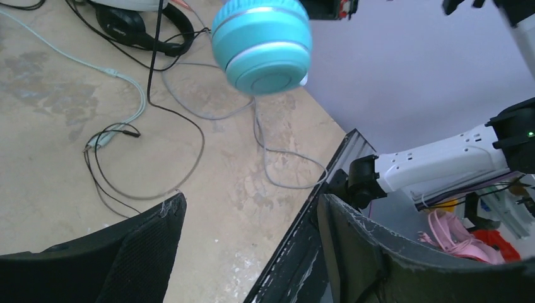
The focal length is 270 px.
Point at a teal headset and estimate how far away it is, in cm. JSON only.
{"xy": [260, 28], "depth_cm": 18.3}
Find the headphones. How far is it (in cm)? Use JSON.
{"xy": [121, 23], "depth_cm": 49.1}
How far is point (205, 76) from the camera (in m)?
0.620
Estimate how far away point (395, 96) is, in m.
0.734
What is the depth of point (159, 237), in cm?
10.7
